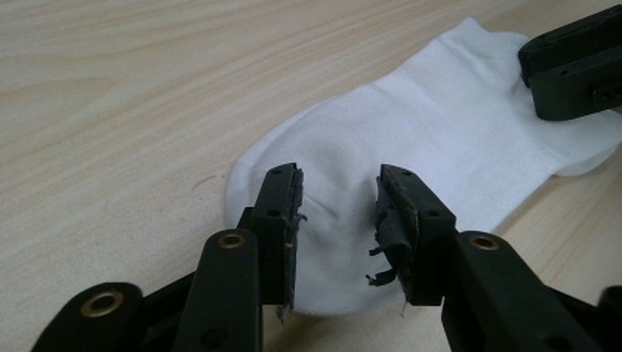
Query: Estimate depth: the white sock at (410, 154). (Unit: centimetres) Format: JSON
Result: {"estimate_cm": 13}
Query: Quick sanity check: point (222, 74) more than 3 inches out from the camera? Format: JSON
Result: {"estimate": true}
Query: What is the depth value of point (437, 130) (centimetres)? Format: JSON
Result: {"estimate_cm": 14}
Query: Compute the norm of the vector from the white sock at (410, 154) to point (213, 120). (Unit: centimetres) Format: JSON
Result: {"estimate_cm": 8}
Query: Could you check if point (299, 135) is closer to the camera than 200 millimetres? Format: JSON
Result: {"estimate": true}
